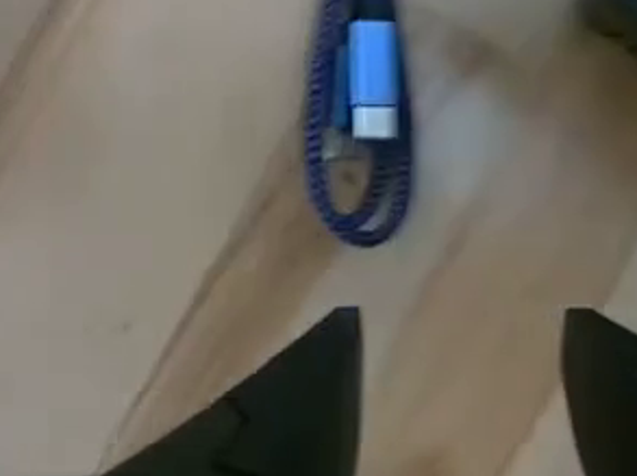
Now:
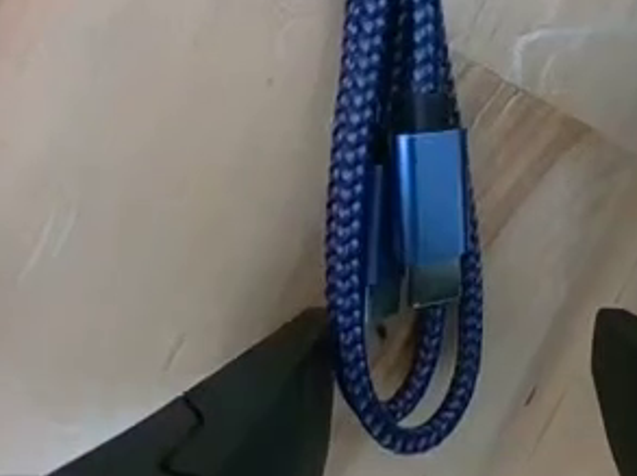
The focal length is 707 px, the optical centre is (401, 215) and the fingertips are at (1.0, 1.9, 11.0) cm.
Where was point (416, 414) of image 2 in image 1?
[369, 223]
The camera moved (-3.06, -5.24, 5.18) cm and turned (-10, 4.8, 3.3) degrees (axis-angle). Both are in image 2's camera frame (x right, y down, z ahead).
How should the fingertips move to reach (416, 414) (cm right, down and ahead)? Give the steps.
In image 1: (369, 223)
Lens distortion: small
Without the rotation = (369, 223) rotated by (10, -4.8, -3.3) degrees = (305, 102)
Shift in y = 102 - 414 = -312 px
Pixels from centre = 102 - 215 = -113 px
Depth = (focal length * move down - pixels from centre * move ahead) / shift = (707 * (-5.24) - (-113) * 5.18) / (-312) = (-3704.68 - (-585.34)) / (-312) = -3119.34 / (-312) = 10.0 cm
Right of the camera = (x - centre x) * depth / focal length = (416 - 401) * 10.0 / 707 = 0.2 cm
Down from the camera = (y - centre y) * depth / focal length = (414 - 215) * 10.0 / 707 = 2.8 cm
From the fingertips = (right, down, depth) - fingertips = (0.2, 2.8, 10.0) - (1.0, 1.9, 11.0) = (-0.8, 0.9, -1.0) cm
Between the fingers? yes
